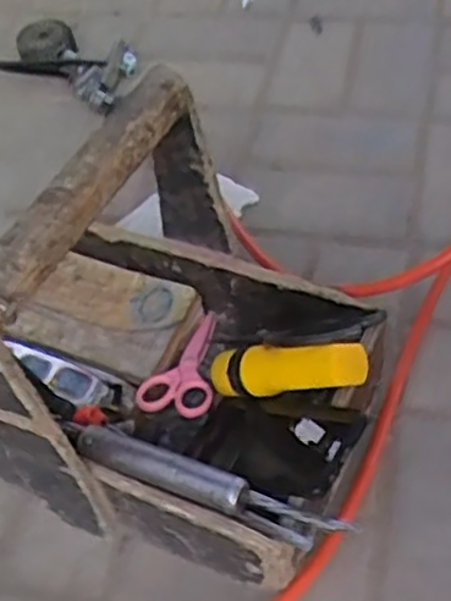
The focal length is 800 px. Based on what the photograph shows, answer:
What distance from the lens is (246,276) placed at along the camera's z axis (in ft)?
2.168

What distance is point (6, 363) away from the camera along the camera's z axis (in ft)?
1.506

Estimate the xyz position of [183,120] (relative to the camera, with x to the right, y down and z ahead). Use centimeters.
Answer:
(-2.9, -12.6, 56.7)

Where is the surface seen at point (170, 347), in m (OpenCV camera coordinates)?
(-0.046, 0.040, 0.673)

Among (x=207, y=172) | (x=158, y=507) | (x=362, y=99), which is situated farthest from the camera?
(x=362, y=99)

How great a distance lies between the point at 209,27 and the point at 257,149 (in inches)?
9.17

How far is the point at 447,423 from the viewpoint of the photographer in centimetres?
66.4

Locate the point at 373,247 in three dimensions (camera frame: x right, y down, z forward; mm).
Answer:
(146, -52, 787)

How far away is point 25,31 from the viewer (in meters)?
1.032

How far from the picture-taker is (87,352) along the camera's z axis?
2.251 feet

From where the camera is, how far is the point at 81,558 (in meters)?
0.627

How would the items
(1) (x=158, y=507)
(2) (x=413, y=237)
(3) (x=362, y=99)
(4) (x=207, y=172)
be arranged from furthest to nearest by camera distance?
(3) (x=362, y=99) > (2) (x=413, y=237) > (4) (x=207, y=172) > (1) (x=158, y=507)

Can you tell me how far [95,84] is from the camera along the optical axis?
0.956 meters

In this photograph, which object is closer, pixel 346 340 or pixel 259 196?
pixel 346 340

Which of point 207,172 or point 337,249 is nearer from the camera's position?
point 207,172

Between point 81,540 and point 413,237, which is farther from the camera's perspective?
point 413,237

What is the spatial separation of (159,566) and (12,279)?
0.905ft

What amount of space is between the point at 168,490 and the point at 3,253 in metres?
0.199

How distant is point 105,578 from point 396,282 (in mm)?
316

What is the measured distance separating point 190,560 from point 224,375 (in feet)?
0.470

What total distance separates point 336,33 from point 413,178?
0.881 feet

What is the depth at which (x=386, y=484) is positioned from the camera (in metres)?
0.616

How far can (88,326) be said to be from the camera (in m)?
0.704
